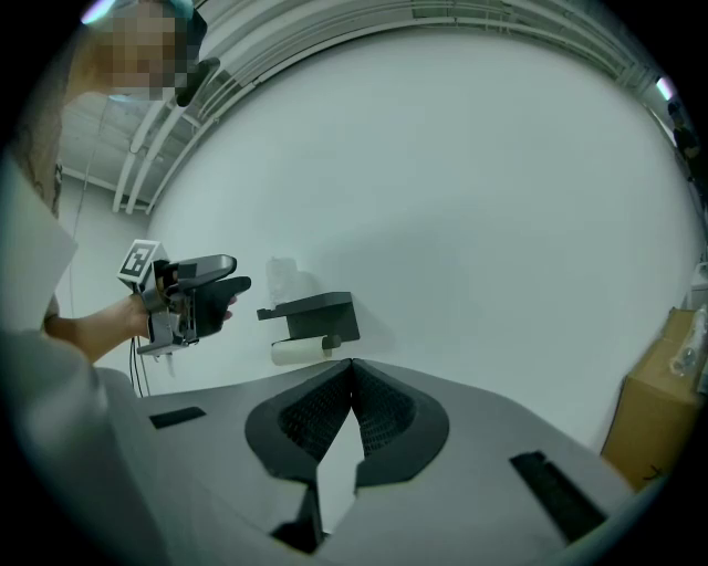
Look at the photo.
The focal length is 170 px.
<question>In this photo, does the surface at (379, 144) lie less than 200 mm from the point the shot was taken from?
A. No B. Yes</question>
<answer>A</answer>
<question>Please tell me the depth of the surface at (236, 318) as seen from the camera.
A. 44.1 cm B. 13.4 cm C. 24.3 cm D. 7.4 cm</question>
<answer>A</answer>
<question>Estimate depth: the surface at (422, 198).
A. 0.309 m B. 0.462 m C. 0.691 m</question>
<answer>A</answer>
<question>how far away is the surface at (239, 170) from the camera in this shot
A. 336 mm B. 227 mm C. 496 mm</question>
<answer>C</answer>
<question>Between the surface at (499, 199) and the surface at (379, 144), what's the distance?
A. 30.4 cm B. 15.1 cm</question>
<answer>A</answer>
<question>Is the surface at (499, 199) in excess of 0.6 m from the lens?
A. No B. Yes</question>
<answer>A</answer>
